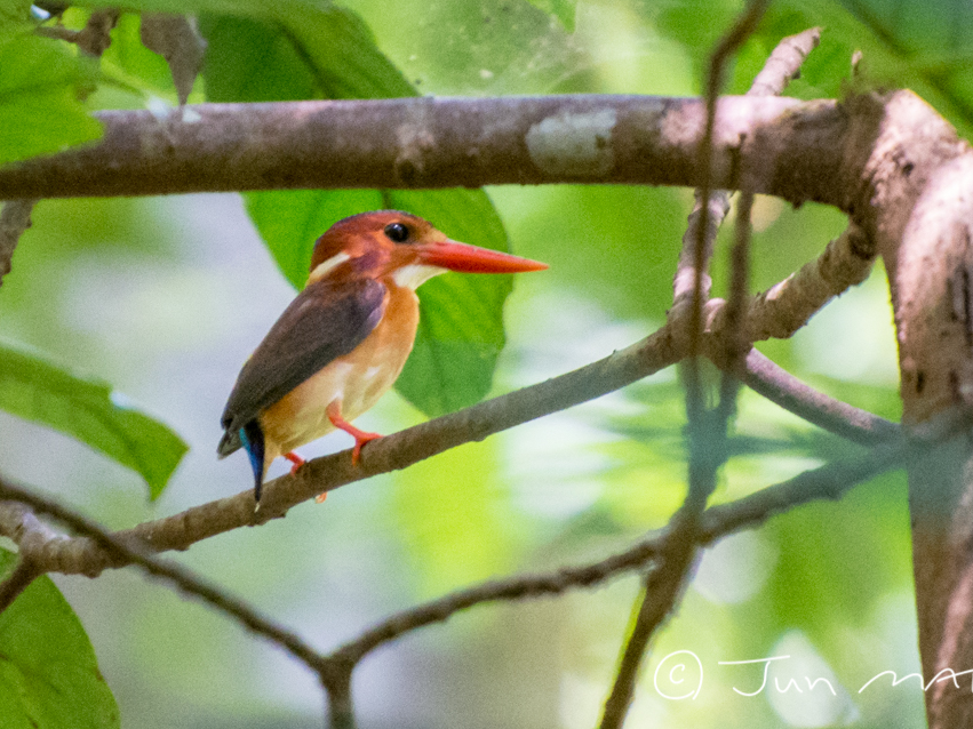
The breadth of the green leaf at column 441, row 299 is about 6 cm.
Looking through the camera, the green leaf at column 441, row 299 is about 43 cm away.
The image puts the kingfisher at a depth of 37 cm.
